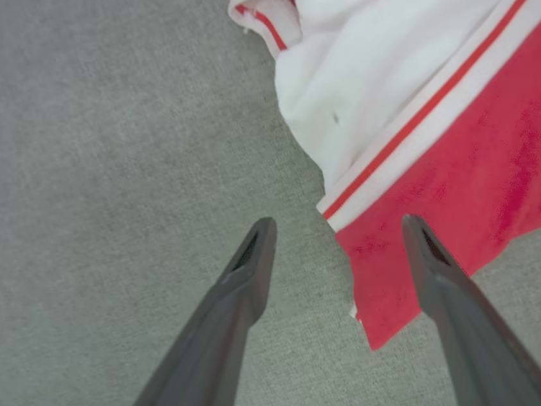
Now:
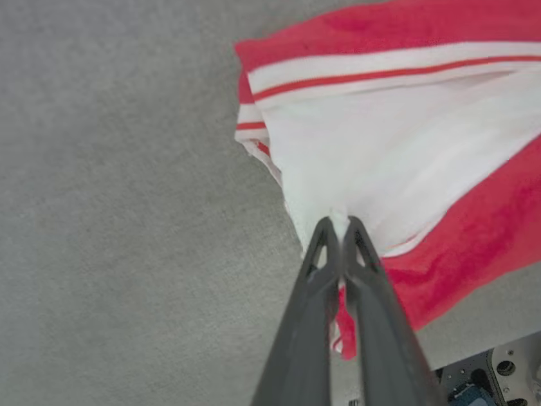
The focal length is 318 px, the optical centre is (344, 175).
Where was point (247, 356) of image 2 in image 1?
out of view
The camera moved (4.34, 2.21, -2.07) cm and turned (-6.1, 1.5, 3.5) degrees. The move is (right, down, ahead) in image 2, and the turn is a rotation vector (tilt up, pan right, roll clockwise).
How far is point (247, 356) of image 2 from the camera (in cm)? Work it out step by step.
In image 1: out of view, so can't triangulate
Estimated depth: about 22.2 cm
